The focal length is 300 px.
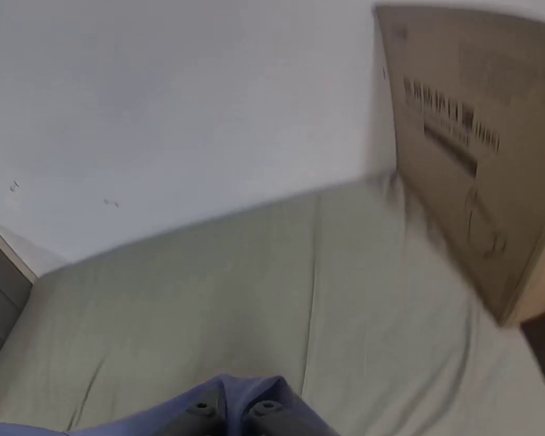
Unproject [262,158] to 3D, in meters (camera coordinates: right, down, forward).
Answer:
(-0.027, -0.178, 0.873)

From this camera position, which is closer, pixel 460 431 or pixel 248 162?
pixel 460 431

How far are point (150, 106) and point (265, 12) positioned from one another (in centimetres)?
39.3

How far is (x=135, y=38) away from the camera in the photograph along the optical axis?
24.81 inches

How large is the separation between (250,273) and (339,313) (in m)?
0.244

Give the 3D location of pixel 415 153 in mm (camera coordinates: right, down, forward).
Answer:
(383, -182, 740)

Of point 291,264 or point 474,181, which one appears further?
point 291,264

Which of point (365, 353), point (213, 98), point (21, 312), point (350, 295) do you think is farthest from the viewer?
point (21, 312)

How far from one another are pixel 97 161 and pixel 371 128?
2.727 ft

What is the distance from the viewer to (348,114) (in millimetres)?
816

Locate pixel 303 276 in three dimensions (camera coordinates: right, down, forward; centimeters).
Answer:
(7.1, 13.0, 65.6)

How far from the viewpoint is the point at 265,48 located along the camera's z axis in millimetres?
697

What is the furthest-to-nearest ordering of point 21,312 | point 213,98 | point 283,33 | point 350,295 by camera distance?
point 21,312
point 213,98
point 283,33
point 350,295

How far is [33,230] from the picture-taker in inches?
35.55

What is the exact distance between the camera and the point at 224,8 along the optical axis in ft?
2.043

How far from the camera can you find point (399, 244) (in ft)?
2.181

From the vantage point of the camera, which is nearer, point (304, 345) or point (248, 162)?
point (304, 345)

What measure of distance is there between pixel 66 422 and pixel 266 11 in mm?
1094

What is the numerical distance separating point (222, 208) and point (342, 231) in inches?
15.98

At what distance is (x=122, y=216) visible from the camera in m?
0.929

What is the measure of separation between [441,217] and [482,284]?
0.207 m

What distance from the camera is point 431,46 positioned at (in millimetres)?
492

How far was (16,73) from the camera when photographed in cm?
59.1
